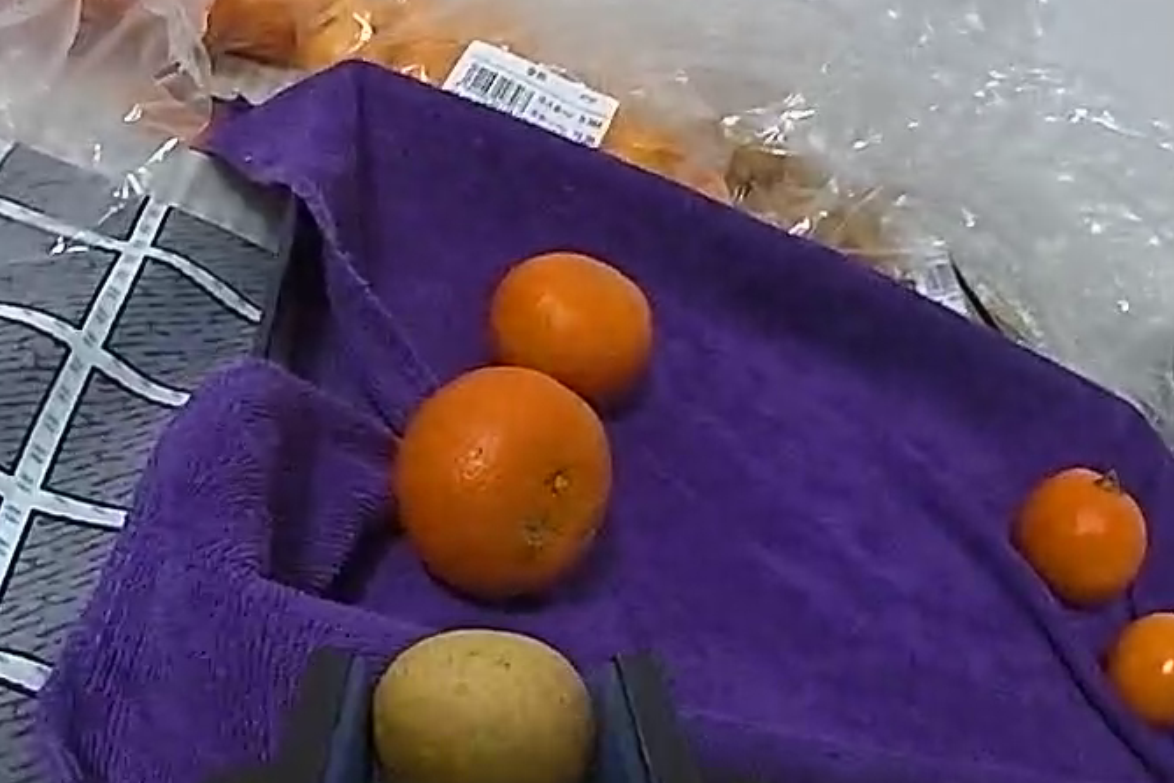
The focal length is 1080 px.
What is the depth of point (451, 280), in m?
0.284
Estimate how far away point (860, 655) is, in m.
0.234
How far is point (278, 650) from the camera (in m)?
0.133
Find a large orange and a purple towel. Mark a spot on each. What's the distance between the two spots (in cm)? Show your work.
Large orange: at (501, 478), depth ≈ 18.3 cm
Purple towel: at (832, 446), depth ≈ 30.4 cm
Difference in the image plane ≈ 10.0 cm
Depth difference = 30.4 - 18.3 = 12.1 cm
Straight-line distance = sqrt(difference in the image plane^2 + depth difference^2) = sqrt(10.0^2 + 12.1^2) = 15.7 cm
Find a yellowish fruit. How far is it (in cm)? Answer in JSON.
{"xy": [481, 724], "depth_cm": 10.8}
